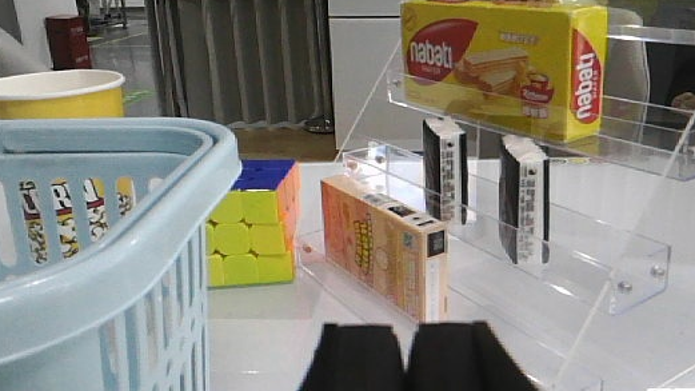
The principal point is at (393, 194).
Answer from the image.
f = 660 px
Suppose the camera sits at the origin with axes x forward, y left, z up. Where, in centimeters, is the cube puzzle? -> (56.0, 12.1, -3.0)
